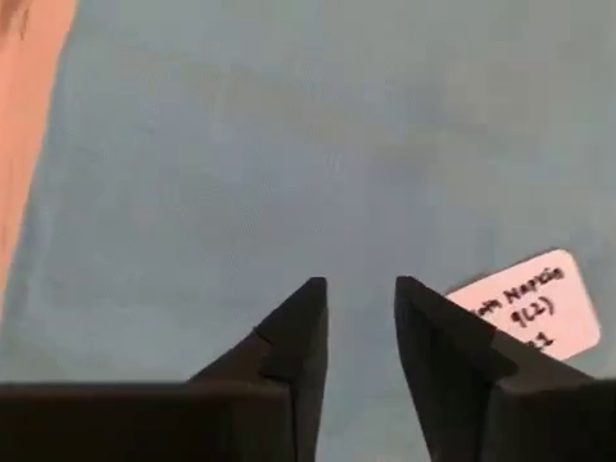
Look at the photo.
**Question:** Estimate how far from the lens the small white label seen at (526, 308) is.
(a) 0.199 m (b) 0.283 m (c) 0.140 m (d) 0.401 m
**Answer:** (c)

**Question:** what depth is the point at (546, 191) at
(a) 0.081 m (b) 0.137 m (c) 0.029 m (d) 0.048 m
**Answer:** (b)

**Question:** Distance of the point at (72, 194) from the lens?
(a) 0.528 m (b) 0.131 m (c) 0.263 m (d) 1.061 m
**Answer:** (b)

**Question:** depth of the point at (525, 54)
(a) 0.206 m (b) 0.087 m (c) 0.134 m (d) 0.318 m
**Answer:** (c)

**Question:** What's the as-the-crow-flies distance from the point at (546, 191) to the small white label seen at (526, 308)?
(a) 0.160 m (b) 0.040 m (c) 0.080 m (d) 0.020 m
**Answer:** (b)

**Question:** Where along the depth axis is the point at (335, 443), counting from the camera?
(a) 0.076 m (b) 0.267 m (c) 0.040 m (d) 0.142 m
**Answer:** (d)

